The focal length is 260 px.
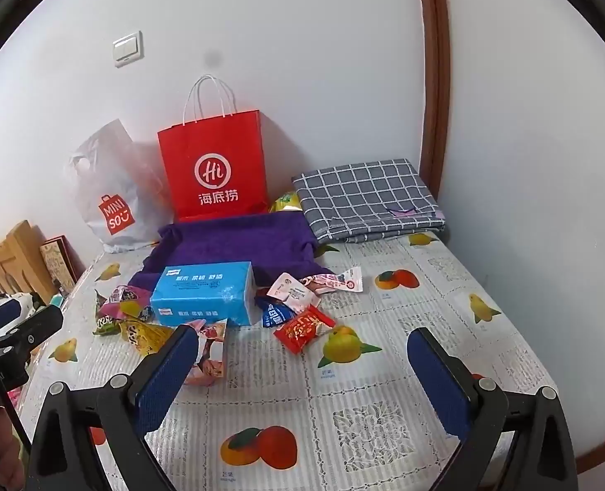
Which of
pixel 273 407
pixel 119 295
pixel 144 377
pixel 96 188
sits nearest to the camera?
pixel 144 377

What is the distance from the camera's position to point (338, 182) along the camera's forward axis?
2.064 ft

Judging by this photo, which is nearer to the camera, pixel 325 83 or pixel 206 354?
pixel 206 354

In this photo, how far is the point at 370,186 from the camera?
0.628 m

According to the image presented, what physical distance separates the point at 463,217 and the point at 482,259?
12.5 centimetres

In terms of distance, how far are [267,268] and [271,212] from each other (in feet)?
0.677

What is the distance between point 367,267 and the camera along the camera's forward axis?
1.509ft

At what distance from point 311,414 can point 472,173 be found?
0.623 meters

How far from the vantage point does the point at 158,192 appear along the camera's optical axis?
55.5 centimetres

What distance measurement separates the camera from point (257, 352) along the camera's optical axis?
31.8 centimetres

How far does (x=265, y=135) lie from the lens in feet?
1.973

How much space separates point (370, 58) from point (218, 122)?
1.353ft

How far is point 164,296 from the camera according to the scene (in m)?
0.334

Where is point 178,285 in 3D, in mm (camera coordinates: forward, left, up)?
(350, 187, -59)

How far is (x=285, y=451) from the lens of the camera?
0.665 ft

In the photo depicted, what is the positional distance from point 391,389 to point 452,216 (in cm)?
56.0

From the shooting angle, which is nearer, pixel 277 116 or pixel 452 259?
pixel 452 259

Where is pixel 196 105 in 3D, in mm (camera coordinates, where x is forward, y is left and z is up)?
(524, 261, 348)

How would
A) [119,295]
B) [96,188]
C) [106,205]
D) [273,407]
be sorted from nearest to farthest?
1. [273,407]
2. [119,295]
3. [96,188]
4. [106,205]

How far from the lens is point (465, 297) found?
0.364m

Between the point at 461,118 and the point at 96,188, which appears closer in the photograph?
the point at 96,188

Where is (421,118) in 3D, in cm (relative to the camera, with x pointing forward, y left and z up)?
(61.0, -33.8, 36.7)

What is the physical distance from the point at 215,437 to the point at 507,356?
401mm
